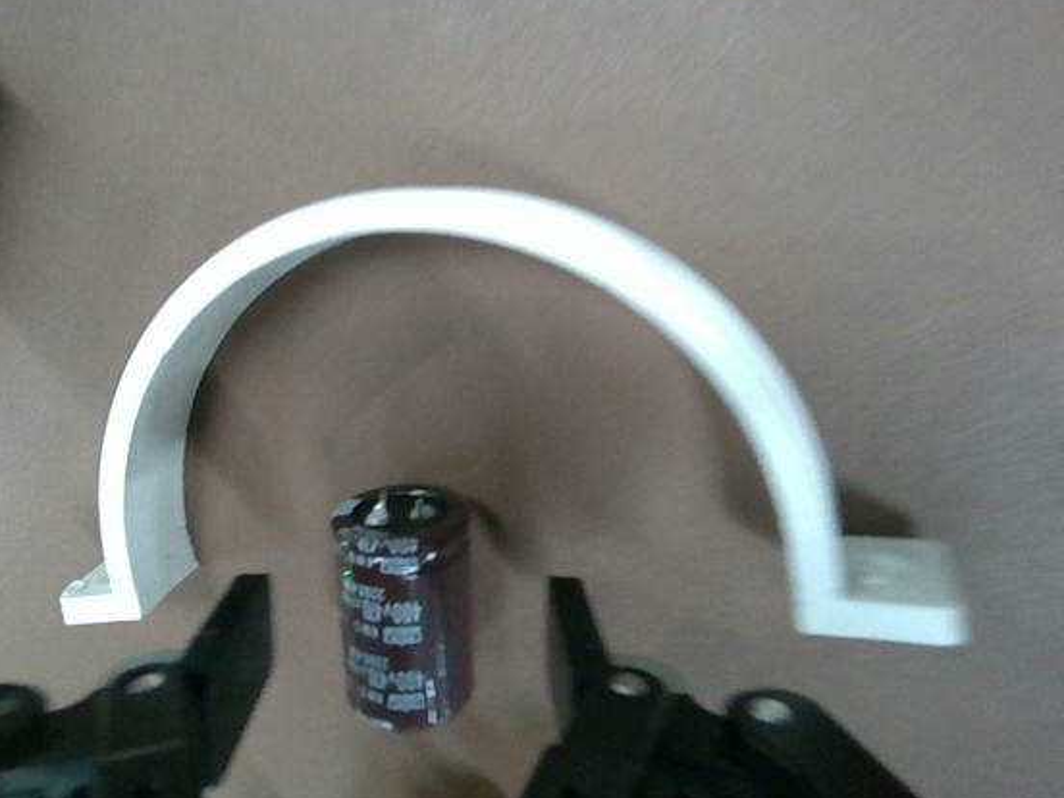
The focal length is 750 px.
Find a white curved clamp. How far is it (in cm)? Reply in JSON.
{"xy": [467, 228], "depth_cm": 13.6}
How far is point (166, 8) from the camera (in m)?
0.166
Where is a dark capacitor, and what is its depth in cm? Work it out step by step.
Position in the image: (399, 648)
Opposite edges: (396, 485), (417, 727)
Apparent size = sqrt((417 - 396)**2 + (727 - 485)**2) = 243 px
True size ~ 5.0 cm
Distance from the camera = focal length * true size / apparent size = 750 * 5.0 / 243 = 15.4 cm
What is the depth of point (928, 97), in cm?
12.9
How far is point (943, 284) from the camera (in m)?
0.136
